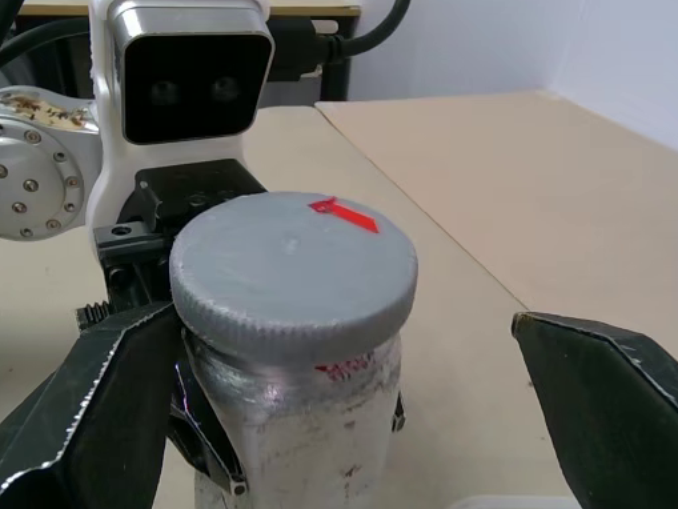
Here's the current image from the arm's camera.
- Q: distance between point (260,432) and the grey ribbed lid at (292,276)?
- 2.9 cm or so.
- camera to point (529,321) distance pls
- Estimated at 9.8 cm.
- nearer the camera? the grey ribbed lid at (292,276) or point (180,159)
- The grey ribbed lid at (292,276), I think.
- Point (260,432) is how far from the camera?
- 9.5 cm, roughly.
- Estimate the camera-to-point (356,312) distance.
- Somewhere near 8.8 cm.
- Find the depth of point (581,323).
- Its depth is about 8.7 cm.
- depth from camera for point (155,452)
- Estimated at 7.7 cm.
